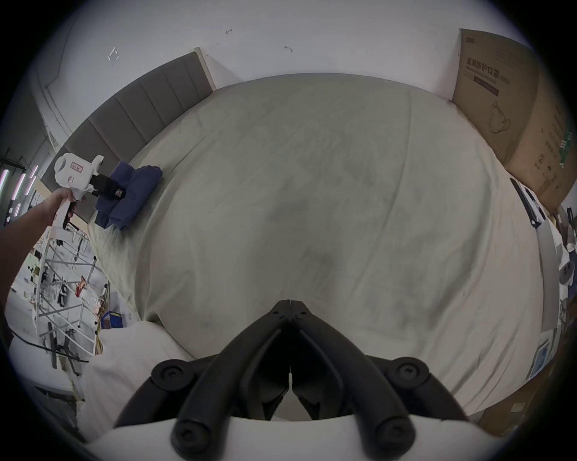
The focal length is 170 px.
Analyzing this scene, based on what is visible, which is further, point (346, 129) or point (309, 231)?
point (346, 129)

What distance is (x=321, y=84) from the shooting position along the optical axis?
19.85 inches

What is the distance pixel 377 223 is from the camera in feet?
0.638

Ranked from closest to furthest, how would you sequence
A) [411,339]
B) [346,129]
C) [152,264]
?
[411,339]
[152,264]
[346,129]

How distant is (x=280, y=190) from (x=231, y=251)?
110 mm

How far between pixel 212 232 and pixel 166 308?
0.133 m

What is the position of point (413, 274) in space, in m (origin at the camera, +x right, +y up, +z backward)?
(0.143, -0.050, -0.157)

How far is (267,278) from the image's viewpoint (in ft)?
0.615

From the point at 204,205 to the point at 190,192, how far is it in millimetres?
62

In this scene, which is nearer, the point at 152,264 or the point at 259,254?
the point at 259,254

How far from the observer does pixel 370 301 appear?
0.155 m

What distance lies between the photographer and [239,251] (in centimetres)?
21.0

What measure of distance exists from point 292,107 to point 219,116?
0.263m

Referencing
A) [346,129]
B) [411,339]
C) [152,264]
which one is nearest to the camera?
[411,339]

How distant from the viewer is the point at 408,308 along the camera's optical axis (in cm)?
14.2

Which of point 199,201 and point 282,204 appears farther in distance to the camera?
point 199,201

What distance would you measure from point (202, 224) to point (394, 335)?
0.951 ft

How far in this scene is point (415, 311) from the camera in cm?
13.8

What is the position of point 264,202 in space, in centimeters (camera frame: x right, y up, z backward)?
(-3.4, 4.0, -23.9)

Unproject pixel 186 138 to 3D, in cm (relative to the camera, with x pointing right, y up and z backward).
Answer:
(-33.0, 29.8, -43.7)

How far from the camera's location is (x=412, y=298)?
0.145m

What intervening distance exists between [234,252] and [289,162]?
0.561 feet

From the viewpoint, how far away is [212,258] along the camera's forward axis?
0.694 feet
